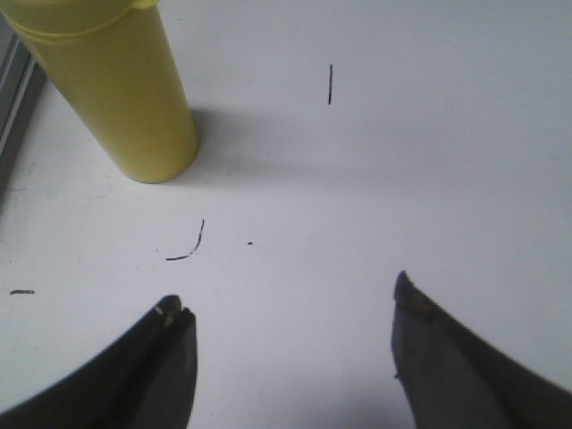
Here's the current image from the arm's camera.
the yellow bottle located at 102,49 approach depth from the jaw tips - 108 millimeters
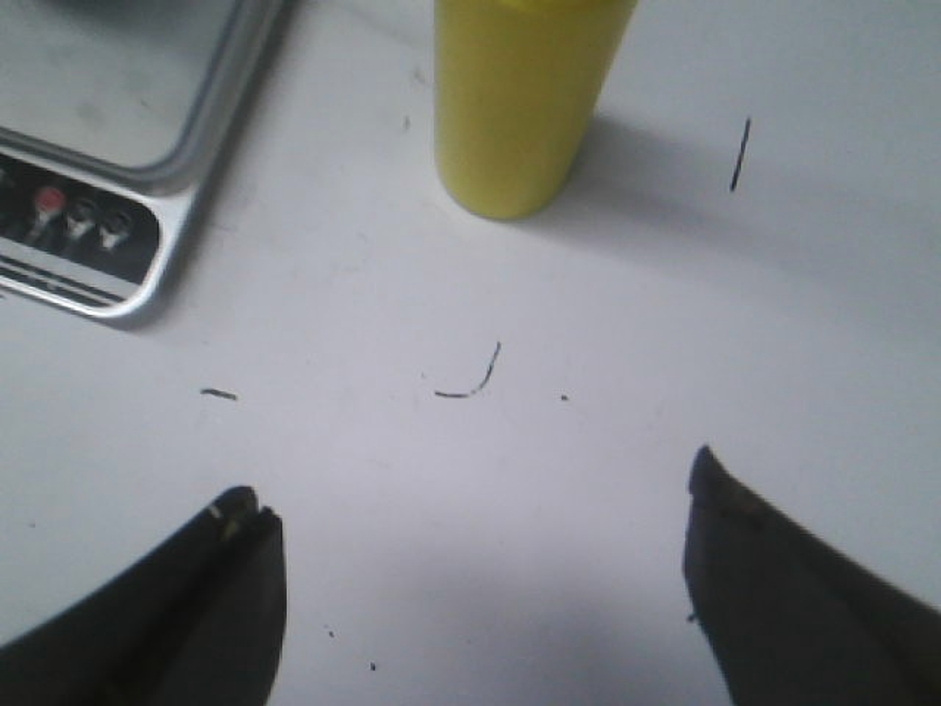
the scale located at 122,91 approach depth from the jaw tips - 213 millimeters
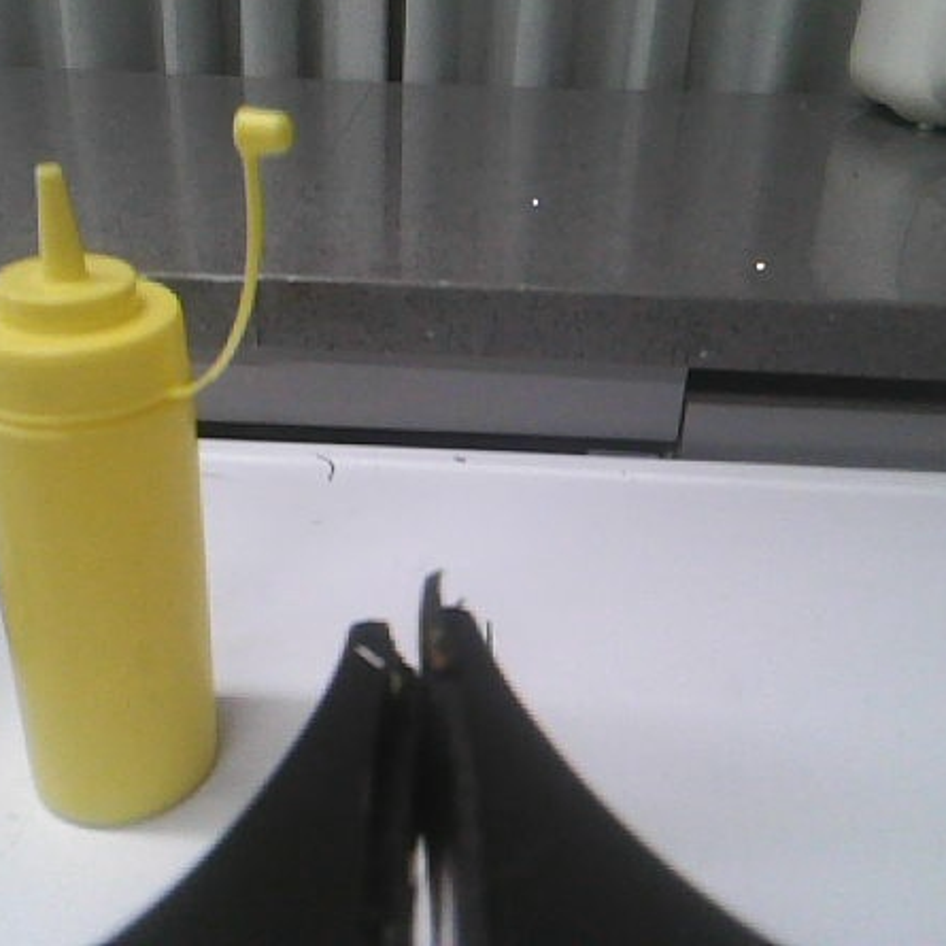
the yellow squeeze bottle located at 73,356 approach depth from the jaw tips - 160 millimeters
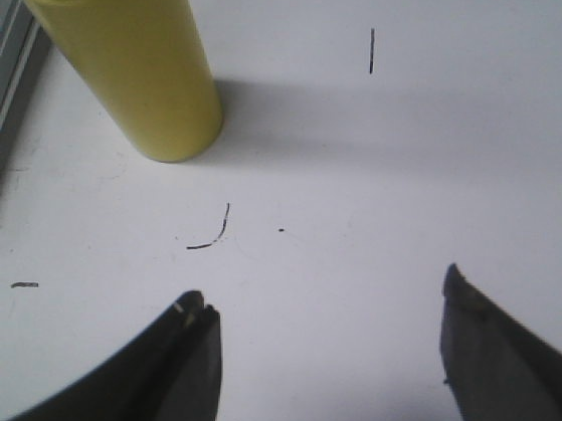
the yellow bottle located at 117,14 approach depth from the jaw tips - 109 millimeters
